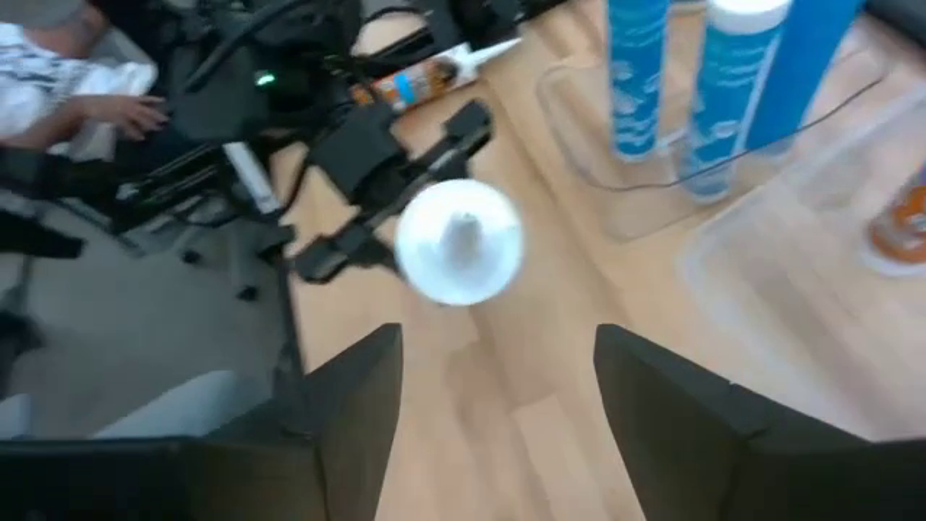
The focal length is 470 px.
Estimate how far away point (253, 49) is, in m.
0.294
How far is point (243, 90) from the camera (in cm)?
29.6
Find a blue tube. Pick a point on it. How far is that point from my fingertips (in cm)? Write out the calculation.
Where the fingertips would meet: at (504, 341), depth ~ 10.9 cm
Blue tube: at (628, 136), depth ~ 47.5 cm
Forward = object depth - fingertip depth = 47.5 - 10.9 = 36.6 cm
Right of the fingertips ~ 16.2 cm
Down from the fingertips ~ -14.5 cm
Distance = sqrt(forward**2 + right**2 + down**2) = sqrt(36.6**2 + 16.2**2 + (-14.5)**2) = 42.6 cm
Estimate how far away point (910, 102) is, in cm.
45.2
